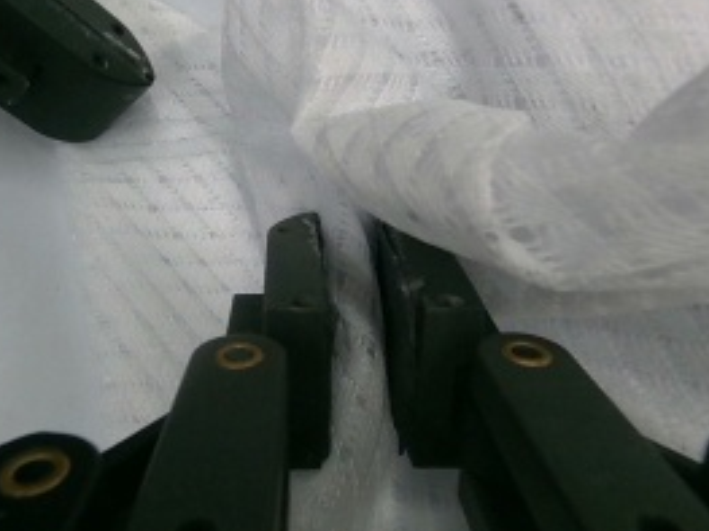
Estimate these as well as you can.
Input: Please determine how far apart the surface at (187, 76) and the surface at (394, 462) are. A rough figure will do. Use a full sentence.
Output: Between the surface at (187, 76) and the surface at (394, 462), the distance is 0.09 m.
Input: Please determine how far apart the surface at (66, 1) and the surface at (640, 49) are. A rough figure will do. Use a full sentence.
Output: Between the surface at (66, 1) and the surface at (640, 49), the distance is 0.11 m.
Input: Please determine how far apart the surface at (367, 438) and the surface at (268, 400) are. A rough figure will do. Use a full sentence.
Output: Between the surface at (367, 438) and the surface at (268, 400), the distance is 0.03 m.
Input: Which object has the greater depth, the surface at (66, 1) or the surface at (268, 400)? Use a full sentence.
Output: Given the surface at (66, 1) and the surface at (268, 400), the farther one from the lens is the surface at (66, 1).
